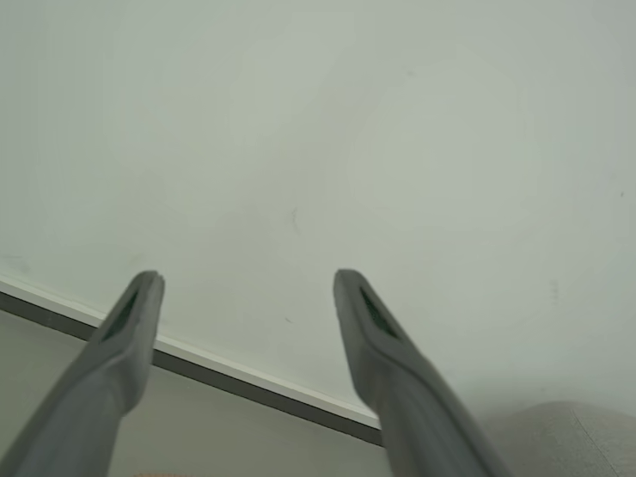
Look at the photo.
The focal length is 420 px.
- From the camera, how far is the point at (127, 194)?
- ~59.1 cm
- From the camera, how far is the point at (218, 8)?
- ~50.5 cm
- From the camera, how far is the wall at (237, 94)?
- ~55.1 cm
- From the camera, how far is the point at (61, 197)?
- ~58.0 cm
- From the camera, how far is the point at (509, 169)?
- ~63.7 cm
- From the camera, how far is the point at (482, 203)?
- ~65.5 cm
